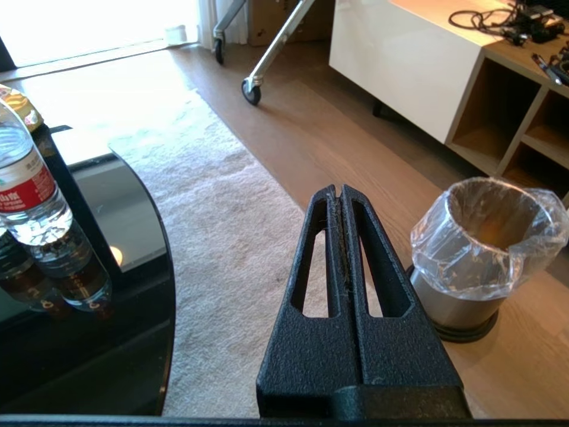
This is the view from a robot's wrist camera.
Would you say point (140, 206) or the trash bin at (482, 248) is farther from the camera?

the trash bin at (482, 248)

Depth order question: does point (538, 181) come after point (322, 112) going away from the camera? Return a boolean.

false

From where this photo was taken, how far away is point (211, 110)? (Unit: inches)

58in

I want to know how far point (463, 268) is from the camera. (Unit: inches)

25in

Depth comparison between point (165, 184) and point (269, 116): which is farther?

point (269, 116)

If you measured straight from the trash bin at (482, 248) to point (322, 112) with a ruler, what would you get? (Unit: inches)

39in

